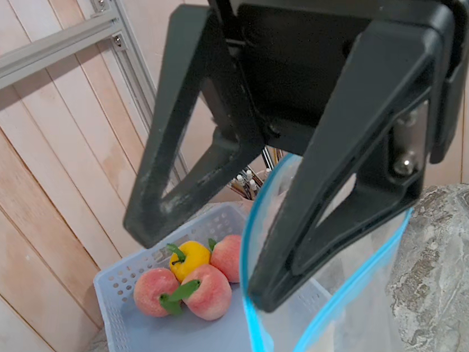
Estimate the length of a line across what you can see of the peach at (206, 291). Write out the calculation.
Real span ≈ 7.4 cm
Endpoints: (191, 272), (224, 314)
Span in the image = √((224 - 191)² + (314 - 272)²) = 53 px
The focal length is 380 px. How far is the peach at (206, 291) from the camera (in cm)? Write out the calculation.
Depth = focal length · real span / span in the image = 380 · 7.4 / 53 = 53.1 cm
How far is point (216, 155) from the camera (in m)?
0.159
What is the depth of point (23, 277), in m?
0.506
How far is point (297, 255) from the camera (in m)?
0.109
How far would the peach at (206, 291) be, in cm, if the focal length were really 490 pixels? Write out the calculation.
Depth = focal length · real span / span in the image = 490 · 7.4 / 53 = 68.4 cm
